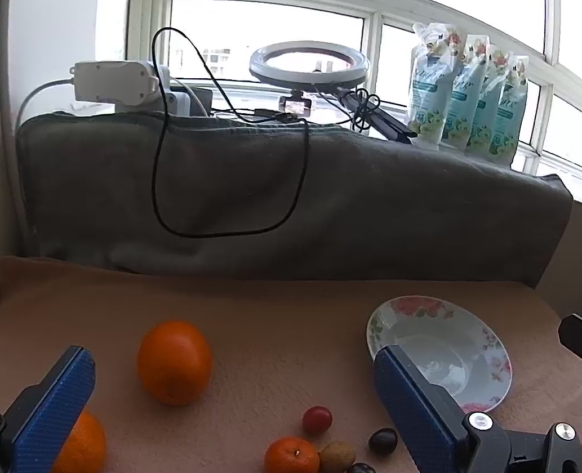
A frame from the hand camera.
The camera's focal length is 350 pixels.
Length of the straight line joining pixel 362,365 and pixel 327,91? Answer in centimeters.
My estimate is 45.3 centimeters.

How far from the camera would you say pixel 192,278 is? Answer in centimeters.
39.7 centimeters from the camera.

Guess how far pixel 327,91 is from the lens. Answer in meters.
Somewhere near 0.572 meters.

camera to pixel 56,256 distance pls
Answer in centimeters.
Somewhere near 35.7 centimeters.

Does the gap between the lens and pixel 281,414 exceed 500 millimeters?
no

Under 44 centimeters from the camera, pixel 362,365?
yes

